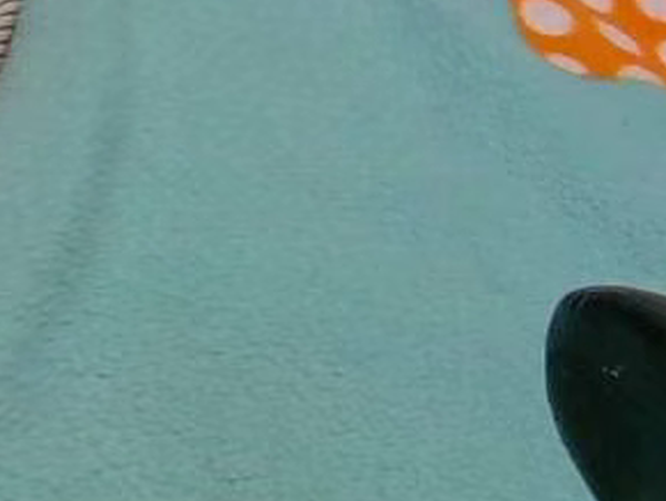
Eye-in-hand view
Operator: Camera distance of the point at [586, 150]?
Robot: ~28.6 centimetres
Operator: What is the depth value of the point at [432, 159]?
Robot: ~25.7 centimetres
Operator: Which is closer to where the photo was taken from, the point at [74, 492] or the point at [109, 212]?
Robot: the point at [74, 492]
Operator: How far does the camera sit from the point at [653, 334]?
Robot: ~8.9 centimetres
